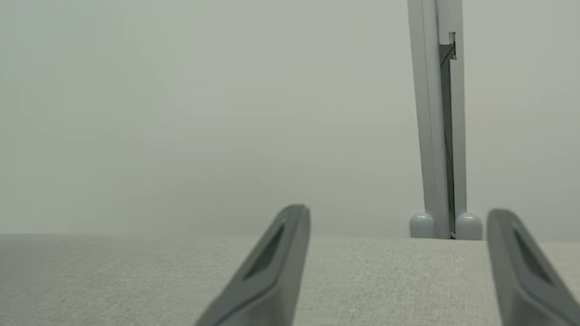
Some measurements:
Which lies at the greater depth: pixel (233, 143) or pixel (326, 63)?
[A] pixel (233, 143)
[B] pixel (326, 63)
A
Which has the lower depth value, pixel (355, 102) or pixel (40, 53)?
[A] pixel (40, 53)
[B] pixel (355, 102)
B
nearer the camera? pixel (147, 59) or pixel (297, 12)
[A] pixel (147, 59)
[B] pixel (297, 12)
B
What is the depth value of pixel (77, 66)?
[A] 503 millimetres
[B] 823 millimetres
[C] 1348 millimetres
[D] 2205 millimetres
B
